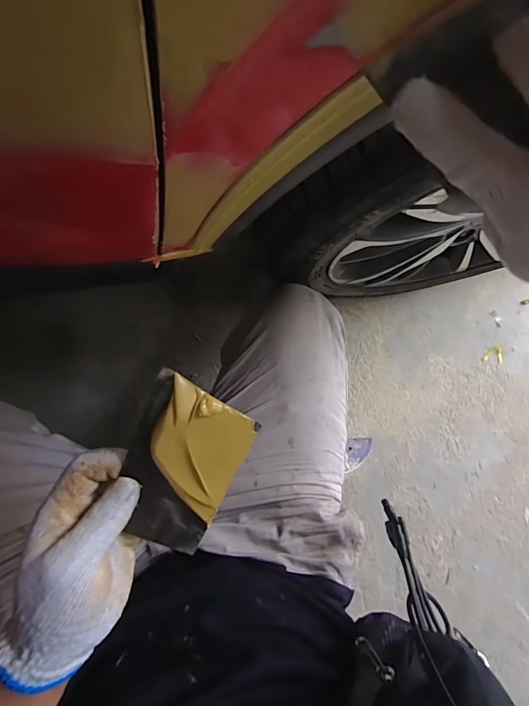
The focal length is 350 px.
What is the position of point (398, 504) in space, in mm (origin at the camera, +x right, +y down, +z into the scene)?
(296, 334, 785)

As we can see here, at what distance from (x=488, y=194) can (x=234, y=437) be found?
19.0cm

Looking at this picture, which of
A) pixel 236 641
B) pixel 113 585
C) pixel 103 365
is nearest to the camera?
pixel 113 585

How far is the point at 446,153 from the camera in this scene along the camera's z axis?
0.16 m

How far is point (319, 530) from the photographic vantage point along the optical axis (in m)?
0.42

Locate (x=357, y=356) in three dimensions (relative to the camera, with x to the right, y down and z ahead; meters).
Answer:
(0.209, 0.007, 0.798)

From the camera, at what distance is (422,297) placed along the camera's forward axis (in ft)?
2.69

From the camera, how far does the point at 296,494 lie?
0.43 metres

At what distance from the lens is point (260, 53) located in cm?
14.0

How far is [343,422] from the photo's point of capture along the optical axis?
1.606 ft

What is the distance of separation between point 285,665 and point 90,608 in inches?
6.71

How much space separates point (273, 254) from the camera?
458 mm

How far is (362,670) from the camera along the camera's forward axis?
0.906 ft

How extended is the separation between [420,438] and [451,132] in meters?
0.77

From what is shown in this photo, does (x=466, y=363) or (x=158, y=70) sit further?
(x=466, y=363)

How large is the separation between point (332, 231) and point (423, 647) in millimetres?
391

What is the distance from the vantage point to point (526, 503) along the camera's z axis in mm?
829

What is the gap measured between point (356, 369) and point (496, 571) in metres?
0.56

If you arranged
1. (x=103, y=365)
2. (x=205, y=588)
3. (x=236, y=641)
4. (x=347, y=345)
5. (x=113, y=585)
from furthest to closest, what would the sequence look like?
(x=347, y=345)
(x=103, y=365)
(x=205, y=588)
(x=236, y=641)
(x=113, y=585)

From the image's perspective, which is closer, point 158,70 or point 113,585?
point 158,70

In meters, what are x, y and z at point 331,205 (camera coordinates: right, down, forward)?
(0.065, -0.143, 0.343)

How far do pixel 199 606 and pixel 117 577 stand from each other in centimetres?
11.8

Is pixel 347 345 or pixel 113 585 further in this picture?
pixel 347 345
